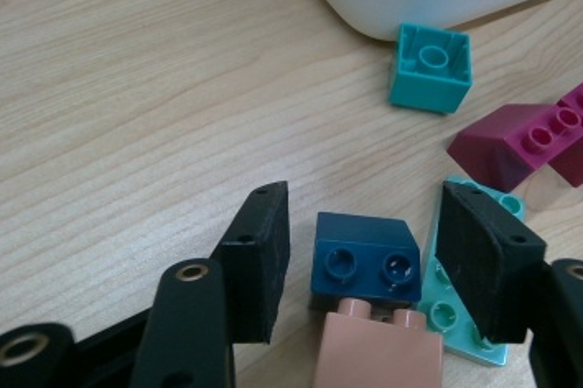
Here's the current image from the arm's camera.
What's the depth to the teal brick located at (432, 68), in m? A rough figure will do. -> Approximately 0.15m.
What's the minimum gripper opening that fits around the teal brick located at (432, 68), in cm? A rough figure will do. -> Approximately 3cm.
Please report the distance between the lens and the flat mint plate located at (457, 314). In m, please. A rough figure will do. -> Approximately 0.11m.
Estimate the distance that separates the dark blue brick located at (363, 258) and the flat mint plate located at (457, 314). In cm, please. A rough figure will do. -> Approximately 4cm.
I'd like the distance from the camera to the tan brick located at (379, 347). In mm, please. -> Approximately 90mm.
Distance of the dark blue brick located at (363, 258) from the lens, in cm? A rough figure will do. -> Approximately 11cm.
